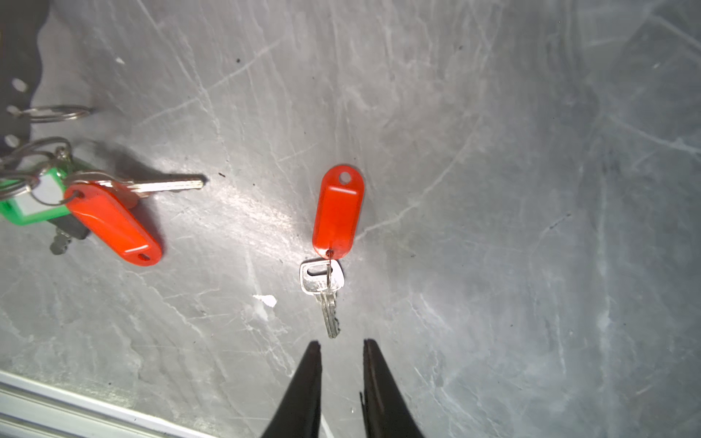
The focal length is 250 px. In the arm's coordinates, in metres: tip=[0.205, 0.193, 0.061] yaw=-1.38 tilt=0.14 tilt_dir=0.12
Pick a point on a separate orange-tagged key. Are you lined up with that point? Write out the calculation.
Separate orange-tagged key: pixel (96, 207)
Going straight down, the gripper lands at: (338, 274)
Gap right in the picture ≈ -0.111 m
Gap up in the picture ≈ 0.043 m
Picture right, in the arm's axes = (cos(yaw), sin(yaw)) = (cos(-1.38), sin(-1.38)) = (0.190, -0.982)
Picture up, in the arm's axes = (-sin(yaw), cos(yaw)) = (0.982, 0.190)
Move = gap right × picture right + gap up × picture up = -0.111 × (0.190, -0.982) + 0.043 × (0.982, 0.190) = (0.021, 0.117) m
Goal = tip + move = (0.205, 0.193) + (0.021, 0.117) = (0.226, 0.310) m
Distance to move = √(0.021² + 0.117²) = 0.119 m
Lined up (within 0.02 m)? 0.119 ≥ 0.02, so no
